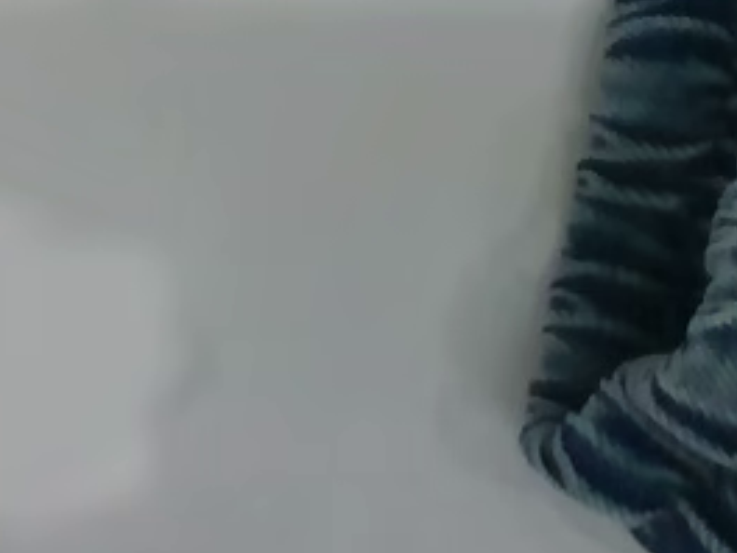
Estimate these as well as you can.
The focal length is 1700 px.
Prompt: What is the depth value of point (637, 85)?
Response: About 22.3 centimeters.

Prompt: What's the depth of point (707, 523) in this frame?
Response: Around 21.8 centimeters.

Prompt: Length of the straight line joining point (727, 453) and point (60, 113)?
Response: Around 9.7 centimeters.

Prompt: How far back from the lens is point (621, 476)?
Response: Roughly 21.6 centimeters from the viewpoint.

